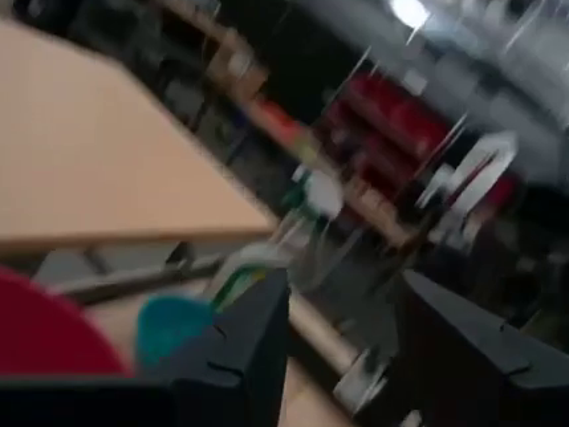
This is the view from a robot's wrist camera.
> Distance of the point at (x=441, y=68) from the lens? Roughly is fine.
about 3.7 m
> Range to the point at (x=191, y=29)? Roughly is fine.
about 3.8 m
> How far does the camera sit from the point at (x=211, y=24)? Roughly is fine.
about 3.7 m
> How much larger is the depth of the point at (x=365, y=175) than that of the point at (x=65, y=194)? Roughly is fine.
about 3.4 m
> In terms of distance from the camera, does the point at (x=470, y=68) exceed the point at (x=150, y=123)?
yes
